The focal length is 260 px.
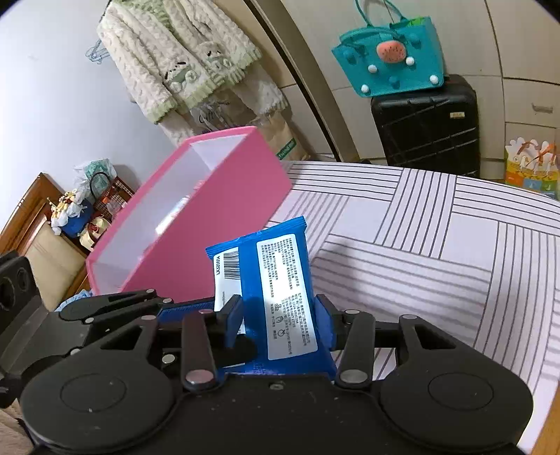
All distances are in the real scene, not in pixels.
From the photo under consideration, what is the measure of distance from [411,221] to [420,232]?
17mm

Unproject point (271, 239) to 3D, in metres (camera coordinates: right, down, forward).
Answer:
(-0.003, -0.002, 0.187)

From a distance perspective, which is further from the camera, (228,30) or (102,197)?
(102,197)

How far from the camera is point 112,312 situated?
15.1 centimetres

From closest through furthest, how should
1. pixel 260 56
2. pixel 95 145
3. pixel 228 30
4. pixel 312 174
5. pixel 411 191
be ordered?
pixel 411 191
pixel 312 174
pixel 228 30
pixel 260 56
pixel 95 145

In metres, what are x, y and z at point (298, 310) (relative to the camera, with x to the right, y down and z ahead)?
(0.014, 0.040, 0.153)

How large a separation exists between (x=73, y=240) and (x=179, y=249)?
1.233m

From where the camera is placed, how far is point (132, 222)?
39.0 centimetres

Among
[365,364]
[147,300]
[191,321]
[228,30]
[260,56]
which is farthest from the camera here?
[260,56]

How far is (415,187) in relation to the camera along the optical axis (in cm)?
25.5

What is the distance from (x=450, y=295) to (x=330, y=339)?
0.136 m

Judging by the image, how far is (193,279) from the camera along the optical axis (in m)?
0.280

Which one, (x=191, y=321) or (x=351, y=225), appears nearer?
(x=191, y=321)

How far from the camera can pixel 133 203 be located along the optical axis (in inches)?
15.16

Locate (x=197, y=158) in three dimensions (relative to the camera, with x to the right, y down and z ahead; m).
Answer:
(-0.145, -0.157, 0.450)

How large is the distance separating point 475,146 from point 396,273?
0.698 metres

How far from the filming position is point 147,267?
0.238 metres

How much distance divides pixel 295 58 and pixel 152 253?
3.647ft

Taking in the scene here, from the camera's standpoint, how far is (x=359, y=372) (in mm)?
60

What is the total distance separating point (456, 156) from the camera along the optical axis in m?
0.643

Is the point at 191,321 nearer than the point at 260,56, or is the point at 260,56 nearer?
the point at 191,321

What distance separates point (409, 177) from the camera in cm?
26.6

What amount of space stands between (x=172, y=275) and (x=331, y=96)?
1.167 m
